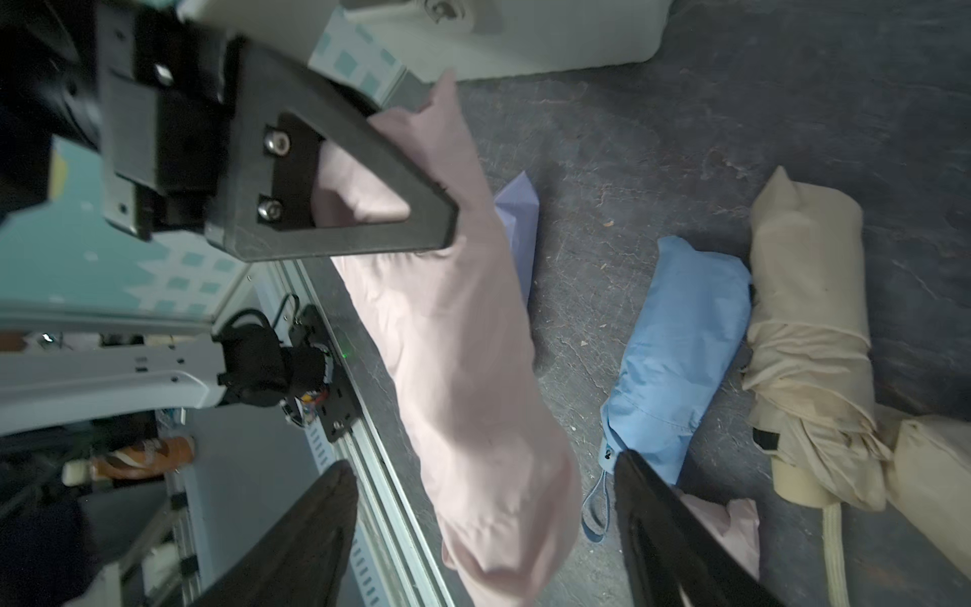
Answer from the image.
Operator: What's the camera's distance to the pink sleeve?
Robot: It's about 11.6 centimeters away.
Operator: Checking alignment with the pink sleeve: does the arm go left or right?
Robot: Left, I think.
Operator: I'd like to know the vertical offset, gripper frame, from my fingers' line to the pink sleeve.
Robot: Approximately 3.4 centimeters up.
